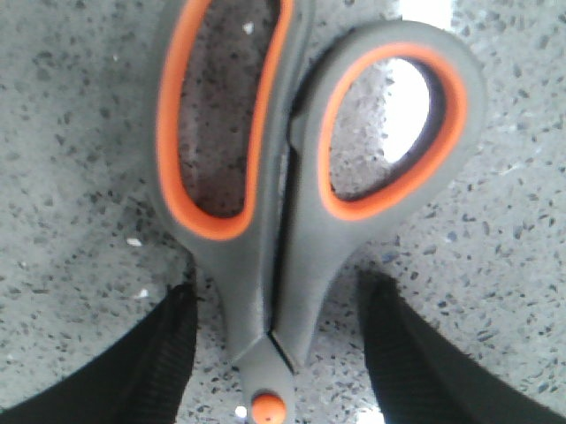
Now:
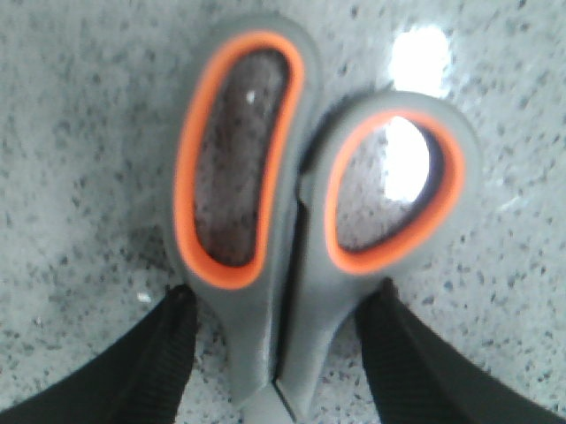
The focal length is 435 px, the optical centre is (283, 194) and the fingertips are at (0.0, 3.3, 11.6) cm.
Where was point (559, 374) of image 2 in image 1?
[561, 327]
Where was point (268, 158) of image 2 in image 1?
[257, 97]
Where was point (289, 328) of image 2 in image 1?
[283, 277]
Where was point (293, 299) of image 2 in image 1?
[286, 248]
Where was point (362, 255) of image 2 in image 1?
[359, 202]
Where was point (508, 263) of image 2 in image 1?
[515, 214]
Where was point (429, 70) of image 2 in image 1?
[442, 2]
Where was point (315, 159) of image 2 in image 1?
[307, 98]
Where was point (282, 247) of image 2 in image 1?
[274, 194]
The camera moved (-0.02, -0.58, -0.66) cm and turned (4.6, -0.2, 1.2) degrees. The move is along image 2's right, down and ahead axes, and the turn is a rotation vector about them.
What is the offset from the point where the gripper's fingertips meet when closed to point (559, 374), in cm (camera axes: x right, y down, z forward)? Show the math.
Same point in image 1: (561, 327)
Lens distortion: small
With the camera's turn undone = (561, 327) rotated by (-4.6, 0.2, -1.2) degrees = (574, 360)
Parallax in x = 574 − 559 = 15 px
Pixels from centre = 574 − 283 = 291 px
Depth = (focal length × move right − pixels from centre × move ahead) ÷ parallax = (435 × (-0.02) − 291 × (-0.66)) ÷ 15 = (-8.7 − (-192.06)) ÷ 15 = 183.36 ÷ 15 = 12.2 cm
Right of the camera = (x − centre x) × depth ÷ focal length = (559 − 283) × 12.2 ÷ 435 = 7.7 cm
Down from the camera = (y − centre y) × depth ÷ focal length = (374 − 194) × 12.2 ÷ 435 = 5.0 cm
Offset = (right, down, depth) − fingertips = (7.7, 5.0, 12.2) − (0.0, 3.3, 11.6) = (7.7, 1.7, 0.6) cm
Between the fingers? no
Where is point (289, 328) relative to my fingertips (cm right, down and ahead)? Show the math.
Same point in image 1: (283, 277)
Lens distortion: small, but there's too little parallax to triangulate reliably
Depth ≈ 11.9 cm
Right of the camera = (x − centre x) × depth ÷ focal length = (289 − 283) × 11.9 ÷ 435 = 0.2 cm
Down from the camera = (y − centre y) × depth ÷ focal length = (328 − 194) × 11.9 ÷ 435 = 3.7 cm
Offset = (right, down, depth) − fingertips = (0.2, 3.7, 11.9) − (0.0, 3.3, 11.6) = (0.2, 0.4, 0.3) cm
Between the fingers? yes
